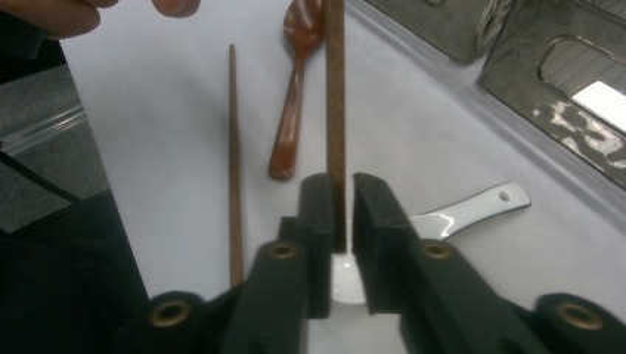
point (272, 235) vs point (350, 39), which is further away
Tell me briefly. I'd go with point (350, 39).
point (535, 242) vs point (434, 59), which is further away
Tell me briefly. I'd go with point (434, 59).
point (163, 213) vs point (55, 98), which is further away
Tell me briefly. I'd go with point (55, 98).
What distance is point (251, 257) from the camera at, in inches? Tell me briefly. I'd estimate 7.1 in.
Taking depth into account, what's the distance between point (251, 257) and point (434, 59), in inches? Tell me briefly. Straight line: 7.9 in.
